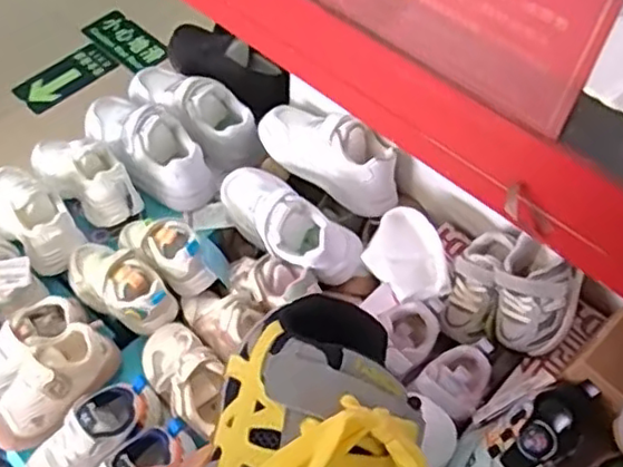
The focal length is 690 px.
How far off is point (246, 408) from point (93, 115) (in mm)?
829

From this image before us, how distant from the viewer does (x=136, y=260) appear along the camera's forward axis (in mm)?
849

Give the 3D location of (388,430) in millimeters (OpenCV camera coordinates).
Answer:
(28, 72, 253)

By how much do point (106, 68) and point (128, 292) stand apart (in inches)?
54.17

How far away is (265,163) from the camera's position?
96.4 cm

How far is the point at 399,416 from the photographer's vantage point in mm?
266

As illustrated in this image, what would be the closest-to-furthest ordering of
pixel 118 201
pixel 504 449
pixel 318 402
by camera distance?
pixel 318 402 → pixel 504 449 → pixel 118 201

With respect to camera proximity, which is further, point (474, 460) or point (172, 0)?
point (172, 0)

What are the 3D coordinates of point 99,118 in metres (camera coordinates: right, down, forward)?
(-0.316, -0.172, 1.008)

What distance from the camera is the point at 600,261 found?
1.347 ft

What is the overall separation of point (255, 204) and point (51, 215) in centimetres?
27.3

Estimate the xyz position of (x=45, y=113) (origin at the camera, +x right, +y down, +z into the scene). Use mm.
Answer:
(-749, -339, 1891)

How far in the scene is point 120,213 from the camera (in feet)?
3.055

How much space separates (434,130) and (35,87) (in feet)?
5.841

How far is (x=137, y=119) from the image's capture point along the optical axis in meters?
0.944

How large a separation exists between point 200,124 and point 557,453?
0.633 m

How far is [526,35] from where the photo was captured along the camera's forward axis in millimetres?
355

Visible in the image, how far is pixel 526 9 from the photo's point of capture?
0.345 m

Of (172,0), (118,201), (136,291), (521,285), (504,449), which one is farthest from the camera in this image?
(172,0)

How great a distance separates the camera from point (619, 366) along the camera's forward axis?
659 mm

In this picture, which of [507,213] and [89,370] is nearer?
[507,213]

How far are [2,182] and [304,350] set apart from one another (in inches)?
31.42

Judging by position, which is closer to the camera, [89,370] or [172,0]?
[89,370]
